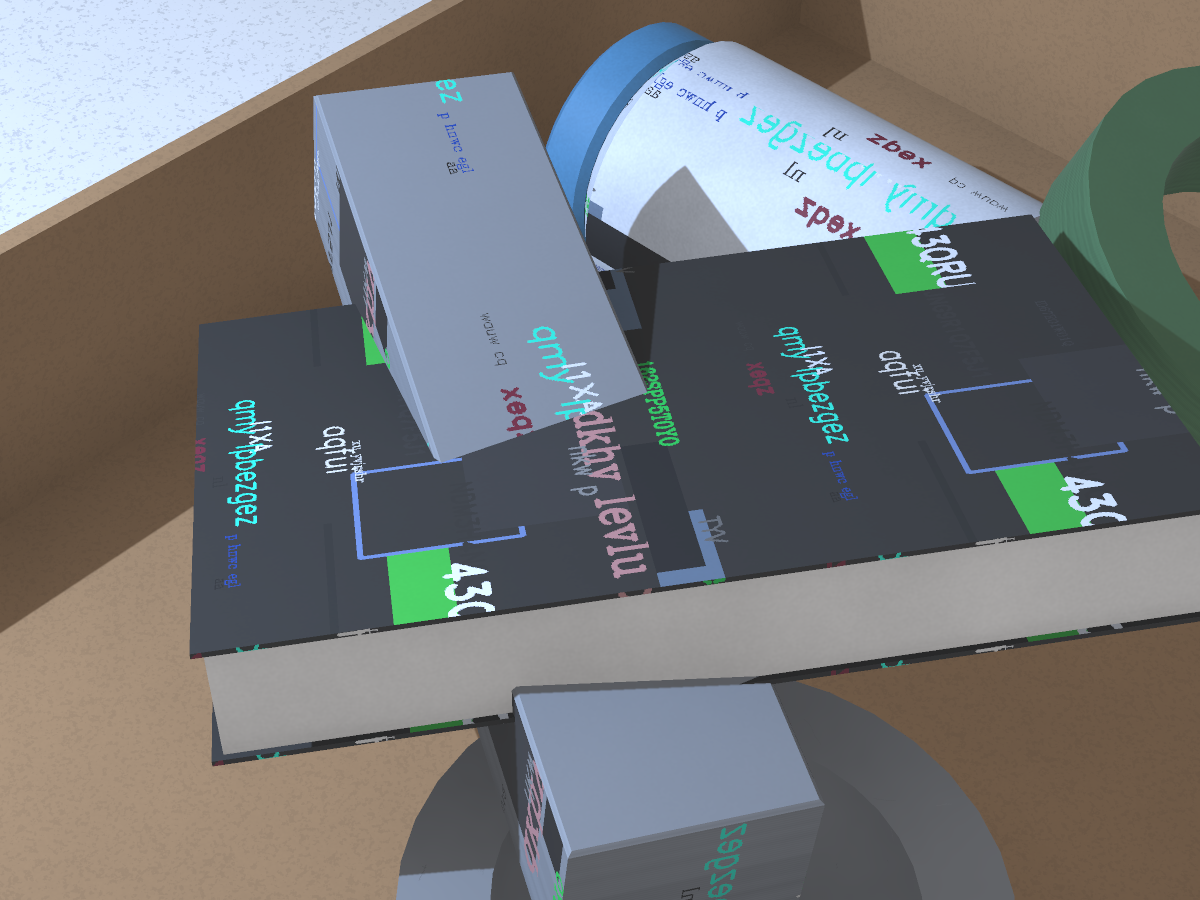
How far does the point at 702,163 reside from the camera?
542mm

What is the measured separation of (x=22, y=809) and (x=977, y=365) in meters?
0.212

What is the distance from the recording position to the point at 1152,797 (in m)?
0.489

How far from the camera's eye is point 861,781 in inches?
16.86

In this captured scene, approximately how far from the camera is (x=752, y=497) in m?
0.409

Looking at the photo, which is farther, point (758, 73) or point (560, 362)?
point (758, 73)

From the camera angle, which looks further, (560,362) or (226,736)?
(560,362)

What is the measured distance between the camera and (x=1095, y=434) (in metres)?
0.418

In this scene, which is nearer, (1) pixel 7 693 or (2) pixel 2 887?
(2) pixel 2 887

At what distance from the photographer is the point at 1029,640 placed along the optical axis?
403mm

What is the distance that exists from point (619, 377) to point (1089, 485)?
94mm

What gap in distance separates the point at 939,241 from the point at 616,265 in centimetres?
10.0

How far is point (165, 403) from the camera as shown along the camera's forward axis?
0.557 meters

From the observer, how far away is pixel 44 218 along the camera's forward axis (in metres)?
0.500

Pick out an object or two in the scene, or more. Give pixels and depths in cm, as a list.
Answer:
- book (693,502): 40.9 cm

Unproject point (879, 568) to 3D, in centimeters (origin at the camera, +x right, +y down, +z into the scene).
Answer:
(4.7, 2.0, 39.3)

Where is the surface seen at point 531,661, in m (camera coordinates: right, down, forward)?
(-0.012, 0.036, 0.393)

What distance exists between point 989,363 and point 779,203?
102 millimetres
